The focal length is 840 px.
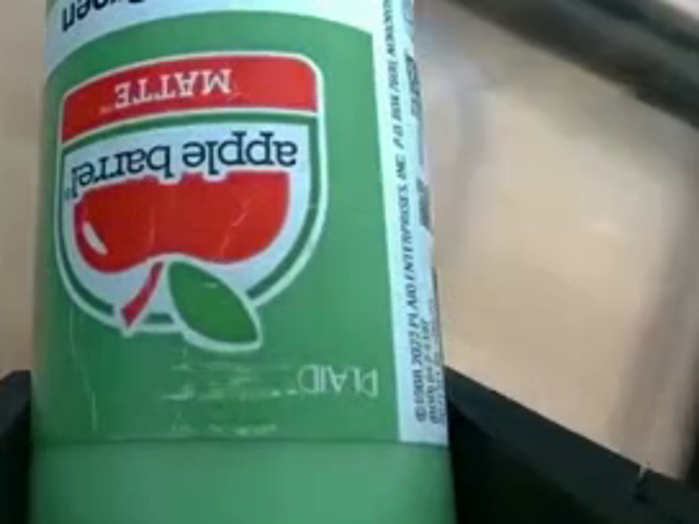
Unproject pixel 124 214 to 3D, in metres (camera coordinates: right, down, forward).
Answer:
(-0.023, -0.005, 0.085)

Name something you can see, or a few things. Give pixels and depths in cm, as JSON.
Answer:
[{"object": "green paint tube", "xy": [230, 201], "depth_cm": 8.5}]

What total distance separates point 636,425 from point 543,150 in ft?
0.280

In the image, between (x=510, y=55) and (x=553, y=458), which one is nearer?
(x=553, y=458)

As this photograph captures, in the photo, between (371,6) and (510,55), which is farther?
(510,55)

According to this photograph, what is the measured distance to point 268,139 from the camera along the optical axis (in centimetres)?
8.7

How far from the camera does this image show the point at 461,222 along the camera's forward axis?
254 millimetres

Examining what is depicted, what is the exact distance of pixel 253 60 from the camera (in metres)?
0.089

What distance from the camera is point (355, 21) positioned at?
0.096m

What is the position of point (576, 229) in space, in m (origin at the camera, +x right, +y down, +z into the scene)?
(0.065, -0.010, 0.269)

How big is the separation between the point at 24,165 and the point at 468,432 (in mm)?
154

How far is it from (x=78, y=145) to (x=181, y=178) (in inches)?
0.56

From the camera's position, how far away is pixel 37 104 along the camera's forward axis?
0.682 ft

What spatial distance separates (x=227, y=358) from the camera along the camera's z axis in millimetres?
82

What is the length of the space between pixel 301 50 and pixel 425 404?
0.040 metres

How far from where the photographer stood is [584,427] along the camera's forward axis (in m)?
0.261

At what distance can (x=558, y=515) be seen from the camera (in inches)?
2.99

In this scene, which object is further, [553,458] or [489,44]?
[489,44]
